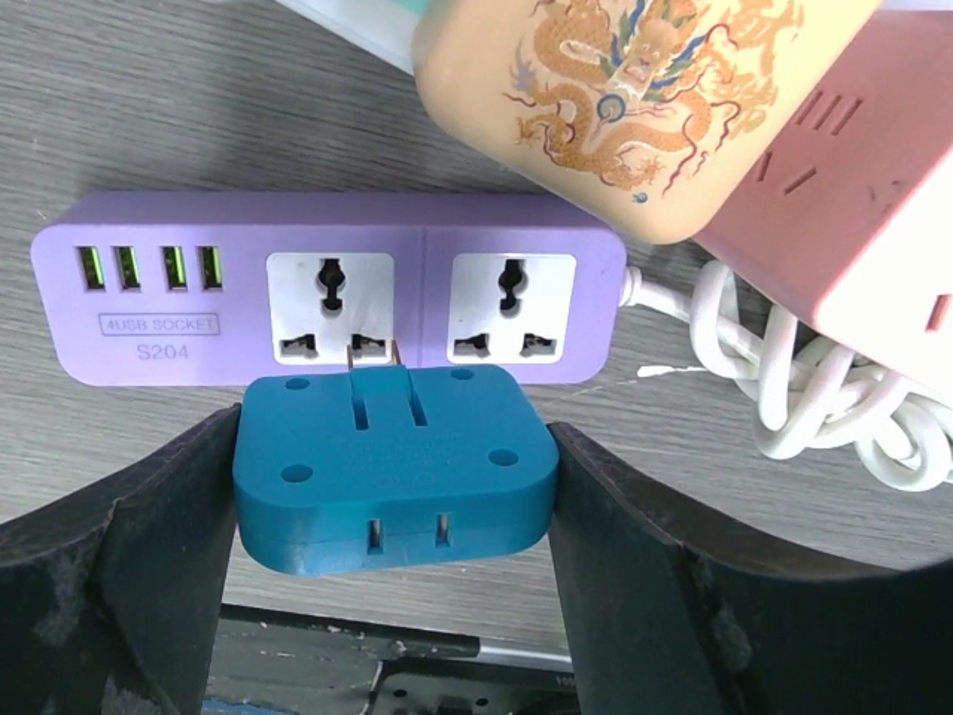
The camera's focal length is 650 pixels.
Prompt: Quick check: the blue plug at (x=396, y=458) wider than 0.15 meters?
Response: No

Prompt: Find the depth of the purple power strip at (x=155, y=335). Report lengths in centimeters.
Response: 17.9

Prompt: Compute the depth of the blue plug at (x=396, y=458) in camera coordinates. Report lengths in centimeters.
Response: 12.4

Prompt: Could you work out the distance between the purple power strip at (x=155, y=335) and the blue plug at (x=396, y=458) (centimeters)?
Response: 9.1

